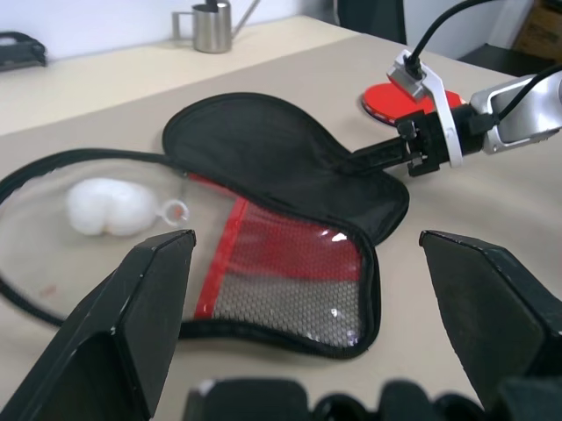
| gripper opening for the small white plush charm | 0.043 meters |
